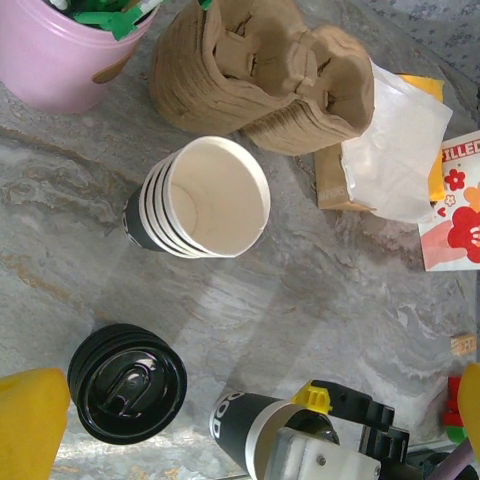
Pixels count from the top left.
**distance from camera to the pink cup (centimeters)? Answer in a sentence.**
Seen from the camera, the pink cup lies at a depth of 29.0 centimetres.

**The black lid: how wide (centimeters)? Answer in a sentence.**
In reality, the black lid is 10.3 centimetres wide.

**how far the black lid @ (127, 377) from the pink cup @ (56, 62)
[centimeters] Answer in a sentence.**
The direct distance between the black lid @ (127, 377) and the pink cup @ (56, 62) works out to 25.8 centimetres.

